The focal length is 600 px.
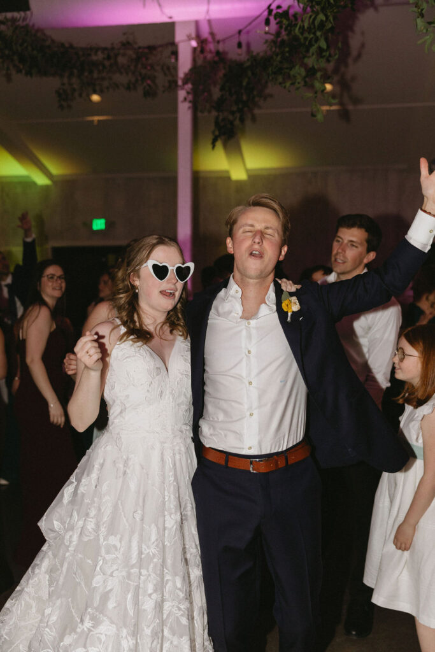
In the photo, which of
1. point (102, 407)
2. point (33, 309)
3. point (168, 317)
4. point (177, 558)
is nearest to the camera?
point (177, 558)

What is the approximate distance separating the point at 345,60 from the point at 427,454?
15.0ft

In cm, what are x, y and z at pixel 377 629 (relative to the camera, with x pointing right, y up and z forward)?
(77, -145, 285)

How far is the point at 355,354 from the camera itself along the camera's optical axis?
3.11m

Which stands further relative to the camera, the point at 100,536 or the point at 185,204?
the point at 185,204

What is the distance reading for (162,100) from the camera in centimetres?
641

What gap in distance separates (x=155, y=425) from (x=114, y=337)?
37 centimetres

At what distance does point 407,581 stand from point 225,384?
109 cm

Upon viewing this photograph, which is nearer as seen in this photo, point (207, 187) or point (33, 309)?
point (33, 309)

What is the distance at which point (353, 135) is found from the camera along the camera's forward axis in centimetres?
714

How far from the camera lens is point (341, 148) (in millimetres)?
7500

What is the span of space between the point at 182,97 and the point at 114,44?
102 centimetres

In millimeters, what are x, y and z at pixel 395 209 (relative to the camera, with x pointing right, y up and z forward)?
(2442, 1592, 8172)

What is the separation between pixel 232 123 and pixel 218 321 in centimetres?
305

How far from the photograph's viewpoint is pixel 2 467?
5.14 meters

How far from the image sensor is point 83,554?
2.10 metres

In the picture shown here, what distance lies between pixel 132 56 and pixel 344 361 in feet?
14.3

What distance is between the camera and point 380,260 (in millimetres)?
8141

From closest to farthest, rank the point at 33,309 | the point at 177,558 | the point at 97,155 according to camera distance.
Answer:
the point at 177,558, the point at 33,309, the point at 97,155

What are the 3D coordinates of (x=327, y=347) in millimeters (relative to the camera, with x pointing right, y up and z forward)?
(381, -74, 2064)

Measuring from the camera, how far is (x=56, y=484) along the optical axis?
11.6 ft

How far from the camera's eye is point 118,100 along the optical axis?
648 cm

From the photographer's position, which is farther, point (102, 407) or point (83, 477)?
point (102, 407)
